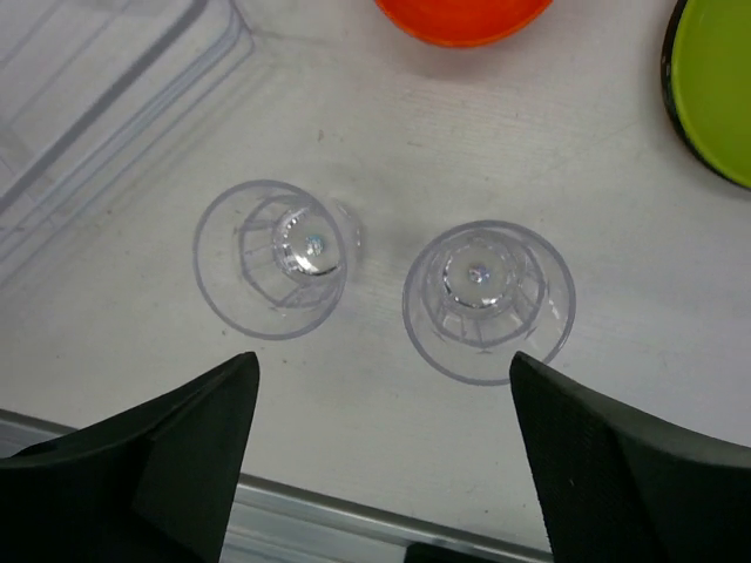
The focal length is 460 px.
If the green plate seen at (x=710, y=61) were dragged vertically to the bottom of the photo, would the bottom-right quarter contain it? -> yes
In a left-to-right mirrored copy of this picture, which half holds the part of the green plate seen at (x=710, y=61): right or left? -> left
